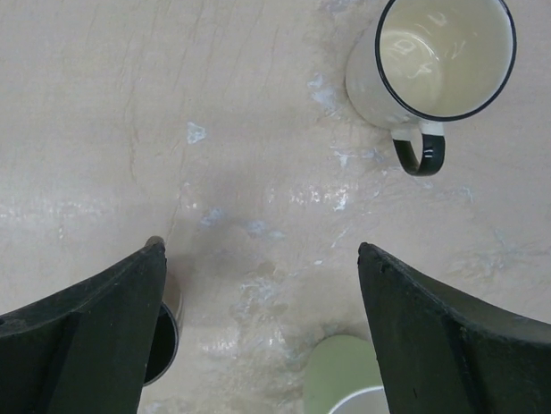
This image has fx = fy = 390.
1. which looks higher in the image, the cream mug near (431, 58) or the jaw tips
The cream mug near (431, 58) is higher in the image.
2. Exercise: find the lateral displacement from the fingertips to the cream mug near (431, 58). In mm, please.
138mm to the right or so.
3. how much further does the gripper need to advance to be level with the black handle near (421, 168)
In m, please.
Around 0.110m forward.
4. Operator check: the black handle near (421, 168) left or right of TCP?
Right.
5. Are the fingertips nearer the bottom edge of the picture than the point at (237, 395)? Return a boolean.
False.
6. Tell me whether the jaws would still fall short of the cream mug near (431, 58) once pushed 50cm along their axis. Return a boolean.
False
